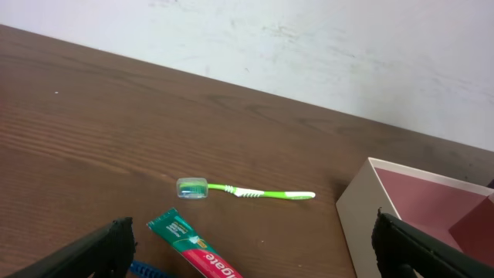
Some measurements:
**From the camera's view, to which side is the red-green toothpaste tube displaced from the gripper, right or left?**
left

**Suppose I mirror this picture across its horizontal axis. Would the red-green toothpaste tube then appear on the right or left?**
left

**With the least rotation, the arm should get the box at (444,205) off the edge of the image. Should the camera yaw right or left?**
left

